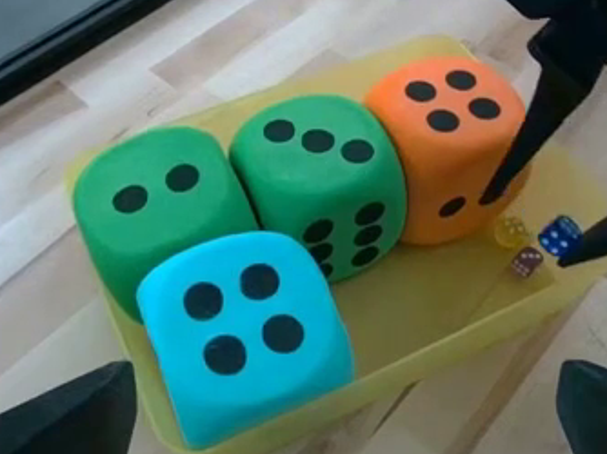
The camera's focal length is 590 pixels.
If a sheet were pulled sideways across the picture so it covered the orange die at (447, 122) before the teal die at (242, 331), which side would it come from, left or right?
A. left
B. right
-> B
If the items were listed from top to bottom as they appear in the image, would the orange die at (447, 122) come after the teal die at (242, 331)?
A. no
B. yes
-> A
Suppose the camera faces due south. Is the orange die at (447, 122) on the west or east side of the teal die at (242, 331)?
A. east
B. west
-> B
